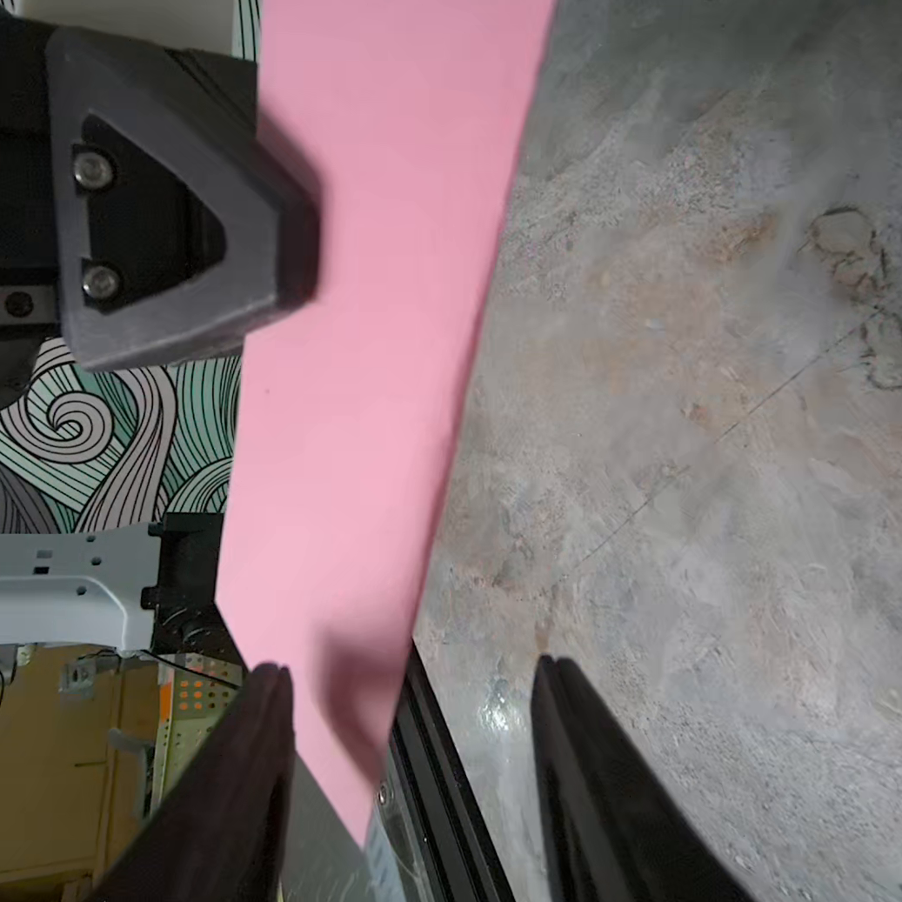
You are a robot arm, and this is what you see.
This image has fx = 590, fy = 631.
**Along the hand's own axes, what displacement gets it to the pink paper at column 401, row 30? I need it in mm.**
Left 1 millimetre, up 91 millimetres, forward 17 millimetres

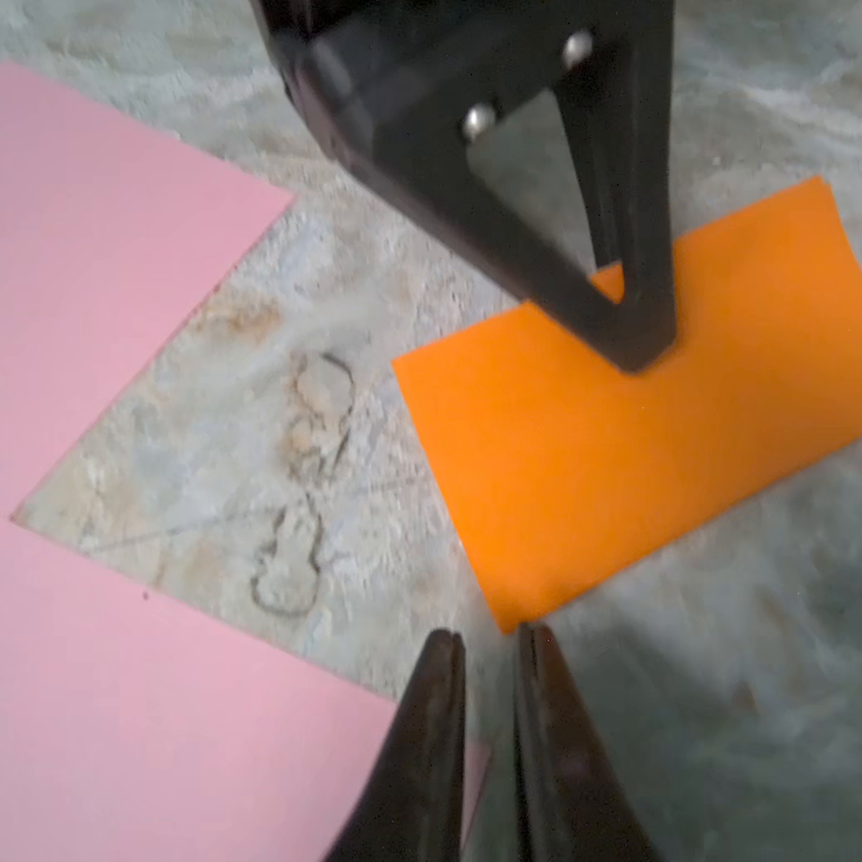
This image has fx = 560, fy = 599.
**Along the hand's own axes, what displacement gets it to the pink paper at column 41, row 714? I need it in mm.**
Left 80 millimetres, down 11 millimetres, forward 0 millimetres

